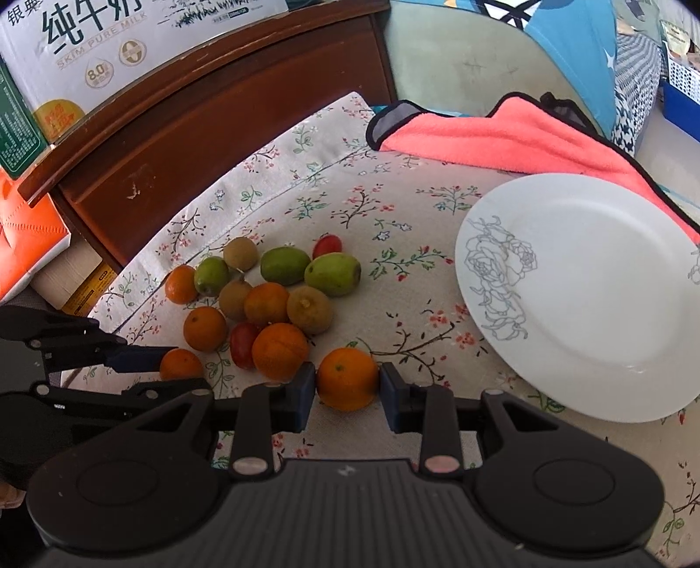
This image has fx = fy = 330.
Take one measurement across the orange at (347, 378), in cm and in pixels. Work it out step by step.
Actual span ≈ 2.9 cm
Endpoints: (347, 347), (347, 411)
Span in pixels = 411 - 347 = 64 px
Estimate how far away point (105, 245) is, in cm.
28.5
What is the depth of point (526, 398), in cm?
14.0
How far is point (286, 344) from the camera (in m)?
0.177
